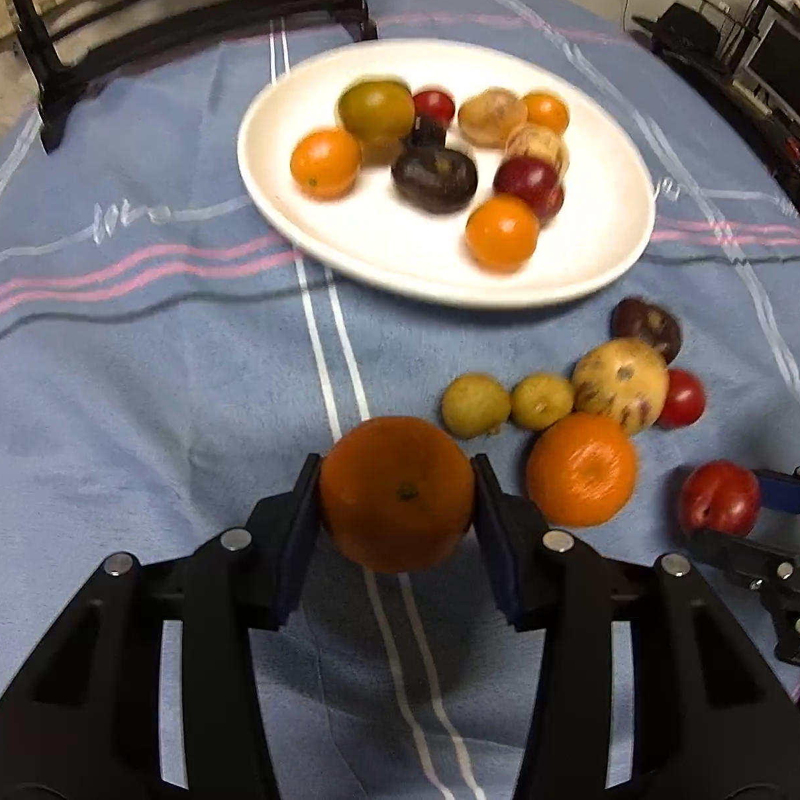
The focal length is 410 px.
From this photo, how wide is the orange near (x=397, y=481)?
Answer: 4.1 centimeters
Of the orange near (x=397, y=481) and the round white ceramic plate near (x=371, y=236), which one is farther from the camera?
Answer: The round white ceramic plate
